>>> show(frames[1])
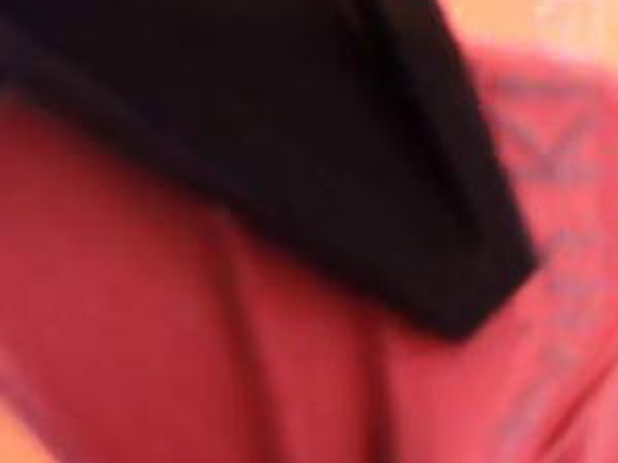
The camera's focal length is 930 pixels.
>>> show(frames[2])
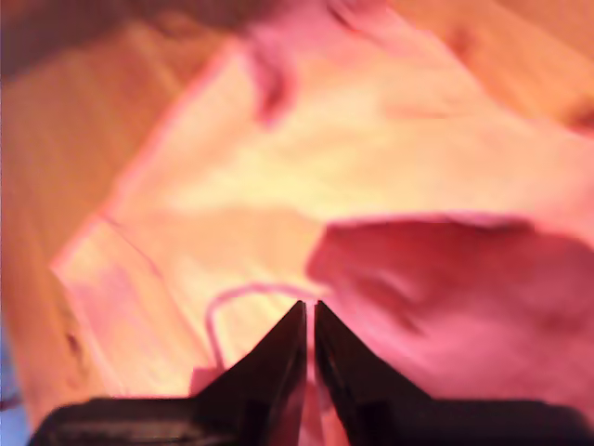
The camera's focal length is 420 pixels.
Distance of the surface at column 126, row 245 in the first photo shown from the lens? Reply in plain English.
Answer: The camera depth at the surface at column 126, row 245 in the first photo shown is 3.1 in.
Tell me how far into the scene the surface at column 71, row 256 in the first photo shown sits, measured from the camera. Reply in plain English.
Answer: Judging by eye, the surface at column 71, row 256 in the first photo shown is 3.1 in from the camera.
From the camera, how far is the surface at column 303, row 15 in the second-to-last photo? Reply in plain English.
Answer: The camera sees the surface at column 303, row 15 in the second-to-last photo at a depth of 2.8 in.
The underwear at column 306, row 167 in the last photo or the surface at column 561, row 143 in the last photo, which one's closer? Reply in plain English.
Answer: Between the underwear at column 306, row 167 in the last photo and the surface at column 561, row 143 in the last photo, the nearer to the camera turns out to be the surface at column 561, row 143 in the last photo.
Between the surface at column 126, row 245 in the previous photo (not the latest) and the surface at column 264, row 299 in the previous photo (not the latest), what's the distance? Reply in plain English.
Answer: The real-world distance between the surface at column 126, row 245 in the previous photo (not the latest) and the surface at column 264, row 299 in the previous photo (not the latest) is approximately 0.5 in.
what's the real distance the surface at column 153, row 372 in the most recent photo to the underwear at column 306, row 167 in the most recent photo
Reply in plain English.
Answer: The direct distance between the surface at column 153, row 372 in the most recent photo and the underwear at column 306, row 167 in the most recent photo works out to 4.9 in.
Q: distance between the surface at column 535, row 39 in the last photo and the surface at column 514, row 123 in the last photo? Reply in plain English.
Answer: The distance of the surface at column 535, row 39 in the last photo from the surface at column 514, row 123 in the last photo is about 1.5 in.
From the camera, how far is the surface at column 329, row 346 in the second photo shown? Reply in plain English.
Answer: The range from the camera to the surface at column 329, row 346 in the second photo shown is 3.9 in.
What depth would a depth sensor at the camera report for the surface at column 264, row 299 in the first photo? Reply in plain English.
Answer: The surface at column 264, row 299 in the first photo appears at a camera distance of 3.2 in.
